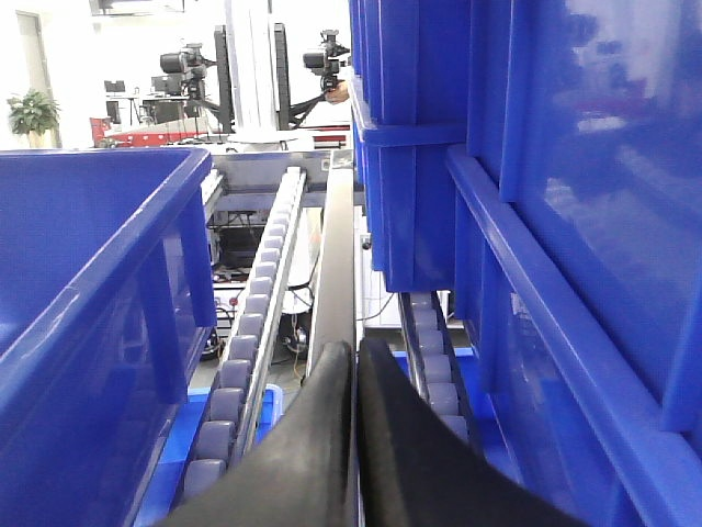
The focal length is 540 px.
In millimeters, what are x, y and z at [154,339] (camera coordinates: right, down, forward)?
(-129, 61, 360)

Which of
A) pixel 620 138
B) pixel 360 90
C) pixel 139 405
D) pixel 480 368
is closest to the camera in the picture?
pixel 620 138

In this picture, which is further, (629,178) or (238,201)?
(238,201)

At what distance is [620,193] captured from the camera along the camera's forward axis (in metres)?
0.209

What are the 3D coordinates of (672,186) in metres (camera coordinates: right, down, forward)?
(0.104, -0.020, 0.175)

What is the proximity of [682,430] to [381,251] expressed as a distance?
1.389ft

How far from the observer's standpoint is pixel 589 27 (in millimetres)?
227

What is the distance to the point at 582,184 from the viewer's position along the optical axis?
24.3 cm

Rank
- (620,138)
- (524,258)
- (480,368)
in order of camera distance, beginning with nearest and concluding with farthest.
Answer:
(620,138) < (524,258) < (480,368)

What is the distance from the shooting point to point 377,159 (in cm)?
51.2

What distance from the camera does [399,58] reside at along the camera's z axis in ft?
1.491

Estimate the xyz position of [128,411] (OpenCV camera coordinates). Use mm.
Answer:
(-131, 98, 325)

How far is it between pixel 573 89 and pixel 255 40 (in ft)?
7.117

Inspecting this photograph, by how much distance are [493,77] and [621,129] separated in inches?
7.33

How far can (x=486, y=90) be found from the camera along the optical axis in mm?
398

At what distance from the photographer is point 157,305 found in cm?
35.5

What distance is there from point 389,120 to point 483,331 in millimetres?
203

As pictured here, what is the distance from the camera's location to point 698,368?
0.157 metres

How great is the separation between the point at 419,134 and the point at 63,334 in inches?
12.85

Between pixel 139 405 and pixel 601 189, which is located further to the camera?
pixel 139 405

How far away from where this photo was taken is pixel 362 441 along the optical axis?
0.358 feet

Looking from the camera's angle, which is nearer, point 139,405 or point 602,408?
point 602,408

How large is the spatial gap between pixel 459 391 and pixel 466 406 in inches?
0.84
